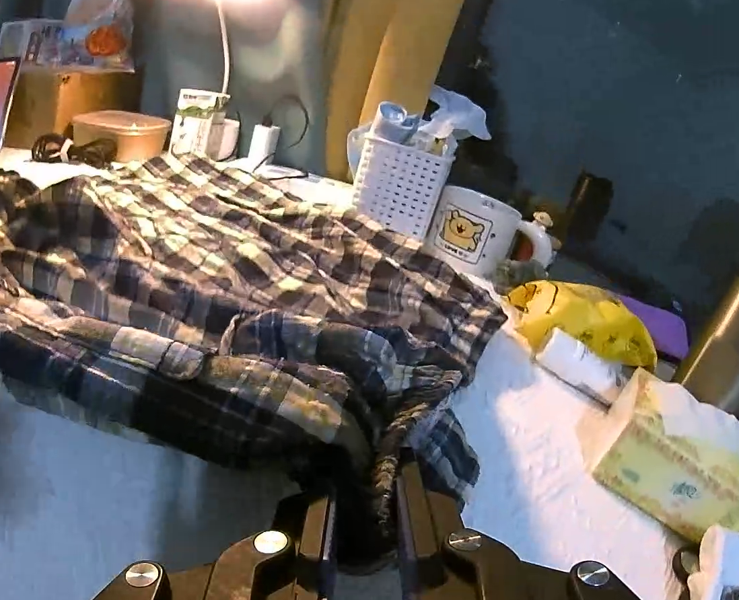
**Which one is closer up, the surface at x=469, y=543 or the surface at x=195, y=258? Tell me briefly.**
It's the surface at x=469, y=543.

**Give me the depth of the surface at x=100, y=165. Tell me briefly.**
Maybe 470 millimeters.

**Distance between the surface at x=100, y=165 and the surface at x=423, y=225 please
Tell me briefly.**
About 445 millimeters.

